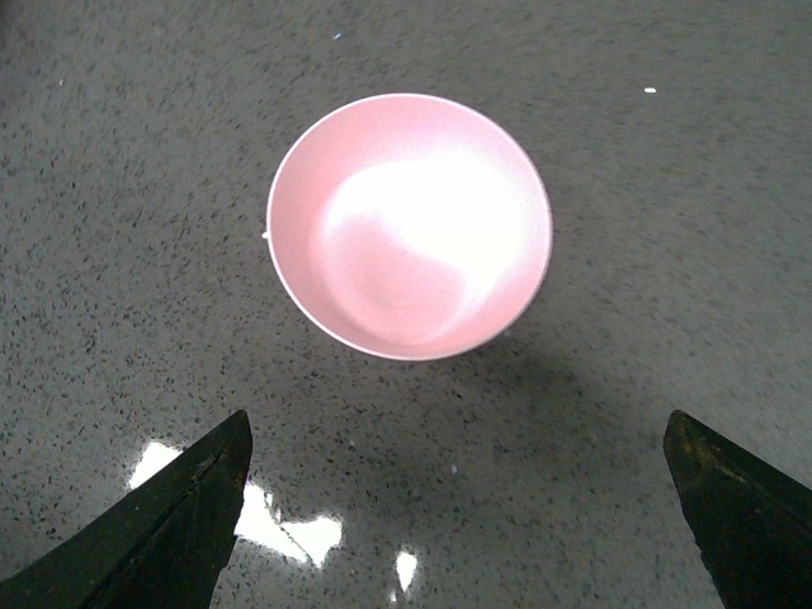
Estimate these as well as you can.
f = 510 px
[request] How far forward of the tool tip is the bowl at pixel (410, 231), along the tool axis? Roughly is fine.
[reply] ~7 in
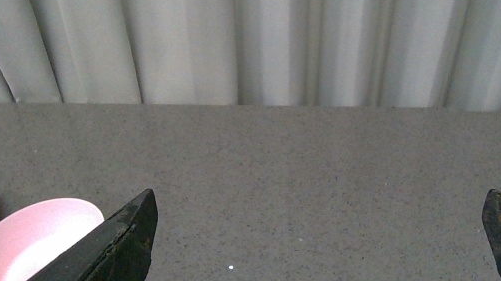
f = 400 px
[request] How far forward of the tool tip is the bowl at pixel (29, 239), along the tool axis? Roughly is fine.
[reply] ~9 in
